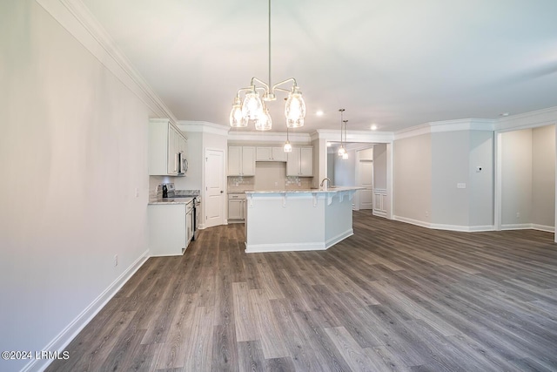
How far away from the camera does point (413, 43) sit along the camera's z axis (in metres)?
2.68

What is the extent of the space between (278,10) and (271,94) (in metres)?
0.76

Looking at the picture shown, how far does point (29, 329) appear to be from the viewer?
1611 millimetres

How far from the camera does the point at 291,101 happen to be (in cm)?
205

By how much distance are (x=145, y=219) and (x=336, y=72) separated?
3547 millimetres

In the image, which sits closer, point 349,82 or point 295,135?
point 349,82

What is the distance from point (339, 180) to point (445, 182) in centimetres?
471

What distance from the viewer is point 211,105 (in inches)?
195

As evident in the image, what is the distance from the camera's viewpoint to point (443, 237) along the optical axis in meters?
5.59

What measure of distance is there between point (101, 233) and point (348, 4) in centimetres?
311

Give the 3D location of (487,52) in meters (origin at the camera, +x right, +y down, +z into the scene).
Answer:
(2.36, -1.50, 2.88)

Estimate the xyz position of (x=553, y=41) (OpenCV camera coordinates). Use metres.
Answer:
(2.86, -1.50, 2.65)

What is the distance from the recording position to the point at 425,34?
99.1 inches

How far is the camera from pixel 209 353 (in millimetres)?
1883

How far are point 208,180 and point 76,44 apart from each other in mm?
4574

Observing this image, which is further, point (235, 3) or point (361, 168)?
point (361, 168)

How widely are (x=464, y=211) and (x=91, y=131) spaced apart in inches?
291

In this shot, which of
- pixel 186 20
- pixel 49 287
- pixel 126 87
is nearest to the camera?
pixel 49 287

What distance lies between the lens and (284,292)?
291 cm

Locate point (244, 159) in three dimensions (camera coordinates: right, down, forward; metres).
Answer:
(-0.98, -0.77, 7.50)

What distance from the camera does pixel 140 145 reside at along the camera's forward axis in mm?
3836

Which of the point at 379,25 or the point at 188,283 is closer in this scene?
the point at 379,25

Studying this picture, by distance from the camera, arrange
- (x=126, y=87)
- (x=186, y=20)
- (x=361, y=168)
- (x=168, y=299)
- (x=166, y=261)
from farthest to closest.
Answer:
(x=361, y=168), (x=166, y=261), (x=126, y=87), (x=168, y=299), (x=186, y=20)
